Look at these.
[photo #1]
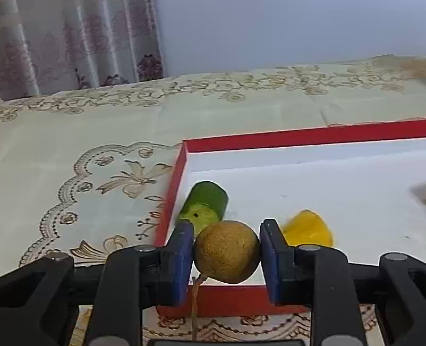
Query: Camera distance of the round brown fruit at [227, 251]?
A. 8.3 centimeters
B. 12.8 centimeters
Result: B. 12.8 centimeters
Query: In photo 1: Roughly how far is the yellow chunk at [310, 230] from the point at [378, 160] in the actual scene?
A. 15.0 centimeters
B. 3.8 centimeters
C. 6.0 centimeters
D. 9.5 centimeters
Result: A. 15.0 centimeters
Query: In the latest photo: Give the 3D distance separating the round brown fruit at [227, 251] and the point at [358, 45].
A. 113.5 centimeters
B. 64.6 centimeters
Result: A. 113.5 centimeters
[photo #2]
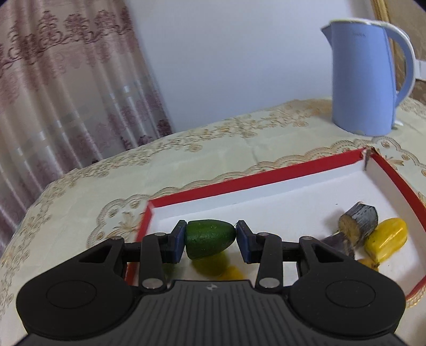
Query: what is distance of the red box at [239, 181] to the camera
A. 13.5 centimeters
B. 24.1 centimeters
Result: B. 24.1 centimeters
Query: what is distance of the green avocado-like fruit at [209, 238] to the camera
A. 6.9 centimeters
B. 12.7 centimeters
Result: B. 12.7 centimeters
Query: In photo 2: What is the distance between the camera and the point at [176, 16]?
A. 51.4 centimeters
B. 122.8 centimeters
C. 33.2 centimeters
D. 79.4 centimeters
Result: D. 79.4 centimeters
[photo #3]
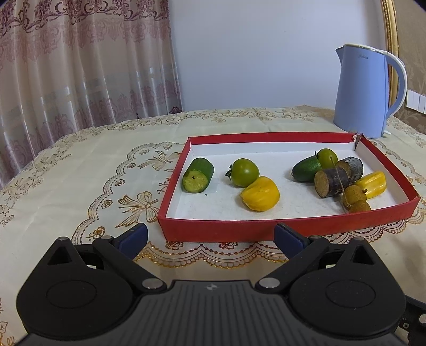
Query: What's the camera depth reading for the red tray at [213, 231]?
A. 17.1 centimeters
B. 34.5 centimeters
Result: A. 17.1 centimeters
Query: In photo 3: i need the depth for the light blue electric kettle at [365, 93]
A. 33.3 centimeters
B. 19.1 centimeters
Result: A. 33.3 centimeters
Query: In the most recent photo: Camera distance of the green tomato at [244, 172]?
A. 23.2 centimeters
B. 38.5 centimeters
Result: A. 23.2 centimeters
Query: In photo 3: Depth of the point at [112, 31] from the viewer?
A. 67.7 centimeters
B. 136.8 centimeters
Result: A. 67.7 centimeters
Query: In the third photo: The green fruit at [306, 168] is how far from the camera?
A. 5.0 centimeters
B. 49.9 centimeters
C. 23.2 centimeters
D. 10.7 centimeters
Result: C. 23.2 centimeters
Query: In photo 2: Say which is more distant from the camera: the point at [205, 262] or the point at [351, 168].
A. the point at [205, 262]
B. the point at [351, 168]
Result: B. the point at [351, 168]
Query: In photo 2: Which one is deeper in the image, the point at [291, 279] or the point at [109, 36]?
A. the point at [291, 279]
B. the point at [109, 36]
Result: B. the point at [109, 36]
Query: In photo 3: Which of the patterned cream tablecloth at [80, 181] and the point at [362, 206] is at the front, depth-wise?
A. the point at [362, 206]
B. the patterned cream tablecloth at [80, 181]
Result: A. the point at [362, 206]
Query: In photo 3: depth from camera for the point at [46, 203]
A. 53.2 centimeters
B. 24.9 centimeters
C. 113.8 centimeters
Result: B. 24.9 centimeters
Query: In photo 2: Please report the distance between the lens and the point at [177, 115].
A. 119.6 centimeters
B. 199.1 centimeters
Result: A. 119.6 centimeters
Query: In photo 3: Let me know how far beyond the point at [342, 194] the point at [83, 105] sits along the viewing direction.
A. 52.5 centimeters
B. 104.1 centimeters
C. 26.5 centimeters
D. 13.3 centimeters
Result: A. 52.5 centimeters
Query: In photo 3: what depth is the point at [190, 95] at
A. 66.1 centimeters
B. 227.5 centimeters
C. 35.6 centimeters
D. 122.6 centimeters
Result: D. 122.6 centimeters
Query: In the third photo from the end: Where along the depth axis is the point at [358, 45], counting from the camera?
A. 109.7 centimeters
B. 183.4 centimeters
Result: A. 109.7 centimeters
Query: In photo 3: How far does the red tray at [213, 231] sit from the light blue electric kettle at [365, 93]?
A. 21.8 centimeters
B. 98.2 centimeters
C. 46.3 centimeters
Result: C. 46.3 centimeters
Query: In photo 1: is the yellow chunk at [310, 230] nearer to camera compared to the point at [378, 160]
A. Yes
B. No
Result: A. Yes
